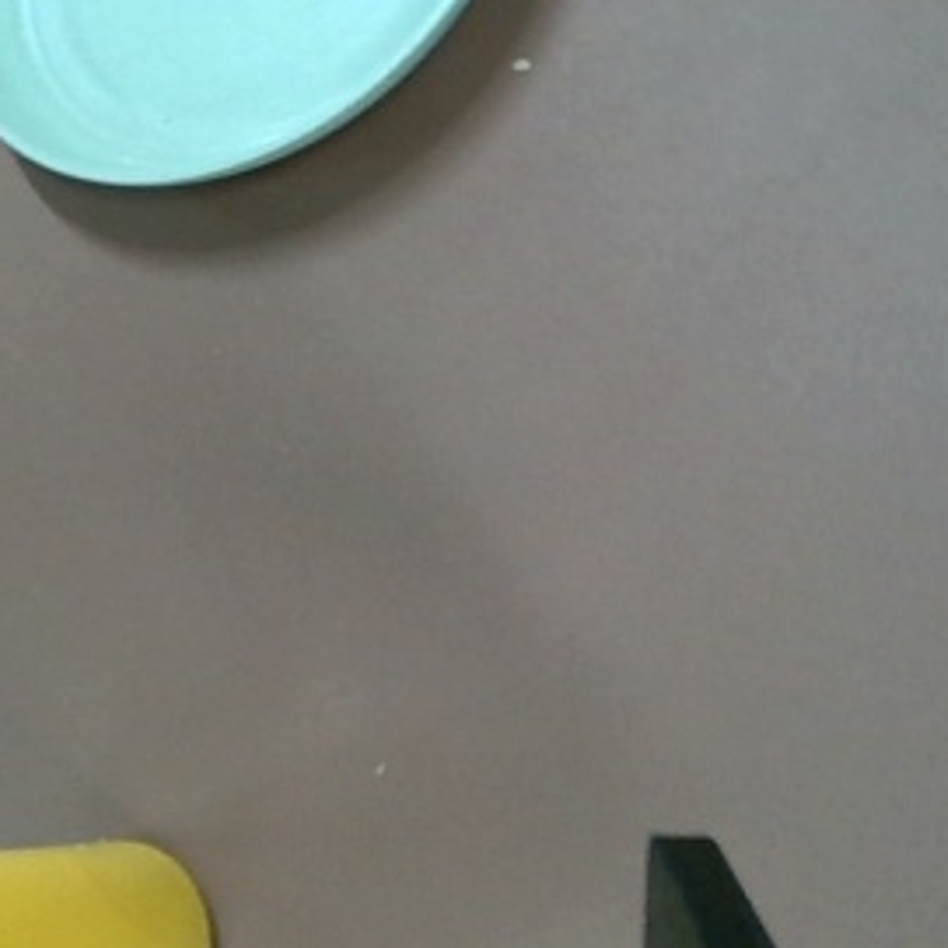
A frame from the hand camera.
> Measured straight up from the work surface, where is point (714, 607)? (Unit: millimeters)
Relative to the work surface, the height of point (714, 607) is 0 mm.
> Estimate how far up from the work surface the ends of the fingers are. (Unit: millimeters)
To bring its tips level with the work surface, the hand must descend 155 mm.
